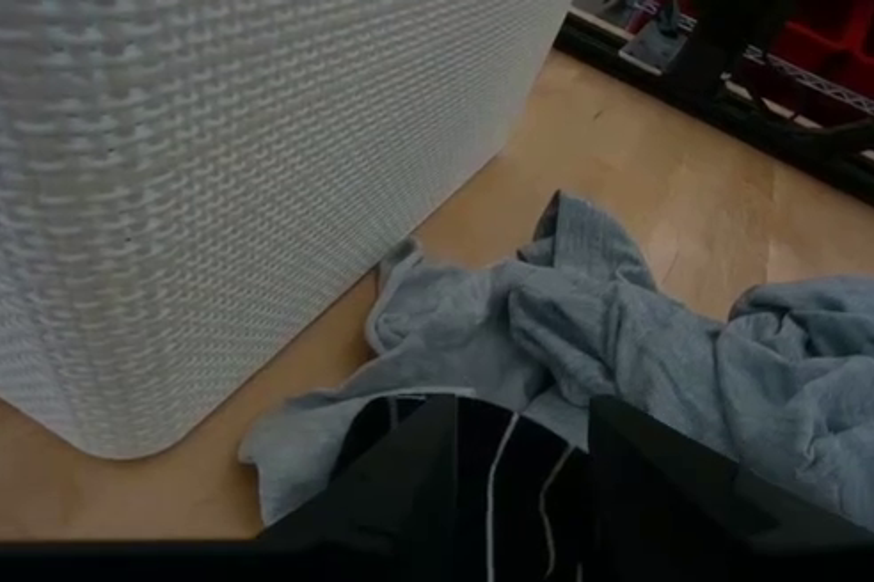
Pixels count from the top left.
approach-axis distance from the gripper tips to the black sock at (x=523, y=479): 63 millimetres.
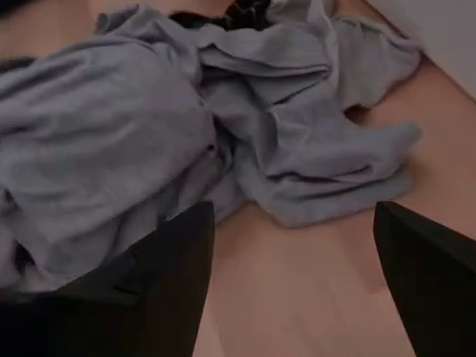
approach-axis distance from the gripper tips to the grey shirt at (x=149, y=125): 99 millimetres.
